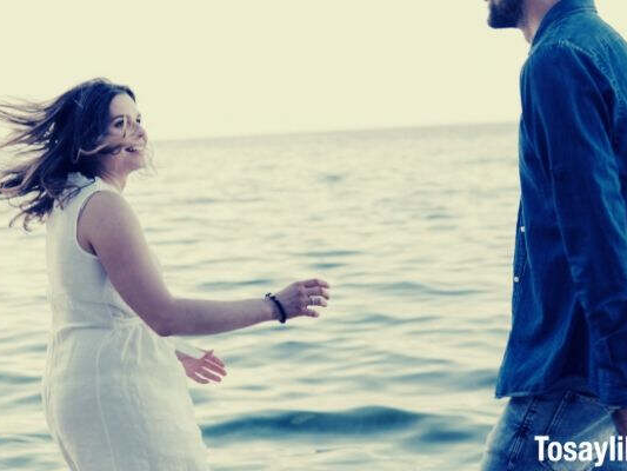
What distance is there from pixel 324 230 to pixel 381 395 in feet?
35.2

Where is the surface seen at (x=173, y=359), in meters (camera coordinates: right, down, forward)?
(-0.39, 0.34, 3.07)

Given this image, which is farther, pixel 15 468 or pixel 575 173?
pixel 15 468

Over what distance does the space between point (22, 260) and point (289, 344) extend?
7653 millimetres

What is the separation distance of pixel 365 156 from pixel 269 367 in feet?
158

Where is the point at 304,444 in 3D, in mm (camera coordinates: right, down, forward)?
(-54, 1192, 6333)

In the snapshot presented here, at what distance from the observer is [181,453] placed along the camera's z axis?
9.75 feet

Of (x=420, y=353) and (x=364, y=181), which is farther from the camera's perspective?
(x=364, y=181)

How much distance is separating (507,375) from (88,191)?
1.18m

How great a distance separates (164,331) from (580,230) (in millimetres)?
1110

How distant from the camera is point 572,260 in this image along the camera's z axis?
7.90 feet

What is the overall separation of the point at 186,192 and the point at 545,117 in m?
28.1

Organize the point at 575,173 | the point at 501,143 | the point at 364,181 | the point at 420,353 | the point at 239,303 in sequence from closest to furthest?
1. the point at 575,173
2. the point at 239,303
3. the point at 420,353
4. the point at 364,181
5. the point at 501,143

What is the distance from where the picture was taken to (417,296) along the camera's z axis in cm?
1072

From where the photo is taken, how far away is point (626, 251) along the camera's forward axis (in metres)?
2.36

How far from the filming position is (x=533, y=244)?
102 inches

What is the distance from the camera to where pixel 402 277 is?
470 inches

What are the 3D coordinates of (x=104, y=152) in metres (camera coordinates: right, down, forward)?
(-0.57, -0.23, 3.04)

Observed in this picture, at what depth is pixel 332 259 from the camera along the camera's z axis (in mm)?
13913

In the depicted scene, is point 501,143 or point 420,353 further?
point 501,143

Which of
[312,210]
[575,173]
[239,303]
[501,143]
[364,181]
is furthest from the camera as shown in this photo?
[501,143]

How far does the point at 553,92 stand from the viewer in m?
2.42

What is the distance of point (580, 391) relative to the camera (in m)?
2.54
